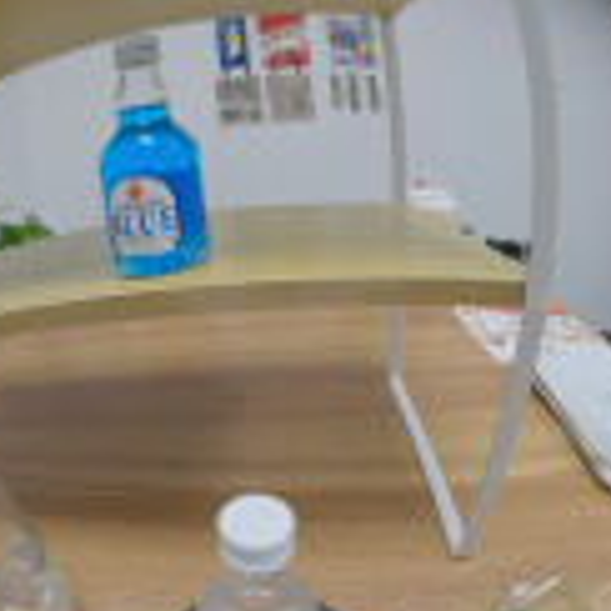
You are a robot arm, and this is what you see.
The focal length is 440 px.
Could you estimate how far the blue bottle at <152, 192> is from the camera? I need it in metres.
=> 0.147 metres.
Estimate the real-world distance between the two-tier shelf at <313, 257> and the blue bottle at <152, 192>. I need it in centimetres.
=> 6.6 centimetres.
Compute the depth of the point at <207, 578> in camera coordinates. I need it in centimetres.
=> 19.7 centimetres.
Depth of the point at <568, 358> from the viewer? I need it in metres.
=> 0.391 metres.
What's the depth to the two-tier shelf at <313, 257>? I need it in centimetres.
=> 17.5 centimetres.
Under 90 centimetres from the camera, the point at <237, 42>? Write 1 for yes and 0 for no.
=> 0
